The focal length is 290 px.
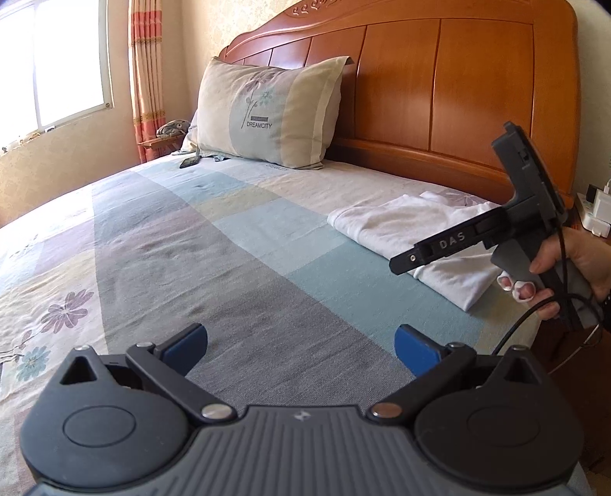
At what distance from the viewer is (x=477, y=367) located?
0.265 ft

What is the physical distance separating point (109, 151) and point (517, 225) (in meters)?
2.57

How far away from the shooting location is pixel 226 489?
36mm

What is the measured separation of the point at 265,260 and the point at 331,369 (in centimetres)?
20.5

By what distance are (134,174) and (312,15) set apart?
1.01m

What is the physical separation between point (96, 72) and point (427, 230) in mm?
2665

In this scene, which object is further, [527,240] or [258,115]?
[258,115]

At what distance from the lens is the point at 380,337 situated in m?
0.27

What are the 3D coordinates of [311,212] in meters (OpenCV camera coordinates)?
(0.011, -0.067, 0.545)

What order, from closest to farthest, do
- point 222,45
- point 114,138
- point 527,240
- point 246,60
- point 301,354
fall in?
1. point 527,240
2. point 301,354
3. point 246,60
4. point 222,45
5. point 114,138

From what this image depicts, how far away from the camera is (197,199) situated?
0.64 metres

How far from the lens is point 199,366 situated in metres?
0.25

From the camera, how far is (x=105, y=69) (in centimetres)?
160.6

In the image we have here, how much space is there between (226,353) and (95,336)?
0.19m

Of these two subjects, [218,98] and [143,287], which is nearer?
[143,287]

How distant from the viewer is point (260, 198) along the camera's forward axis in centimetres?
62.4

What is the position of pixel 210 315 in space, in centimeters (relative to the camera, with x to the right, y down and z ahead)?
(-10.8, 7.7, 31.2)

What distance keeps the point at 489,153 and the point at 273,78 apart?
645mm

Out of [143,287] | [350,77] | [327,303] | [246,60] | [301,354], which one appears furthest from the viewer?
[246,60]

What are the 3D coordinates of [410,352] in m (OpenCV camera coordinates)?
(0.048, 0.047, 0.119)

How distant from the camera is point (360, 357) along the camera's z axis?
0.26 meters

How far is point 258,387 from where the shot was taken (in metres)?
0.23

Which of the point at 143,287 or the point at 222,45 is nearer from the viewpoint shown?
the point at 143,287
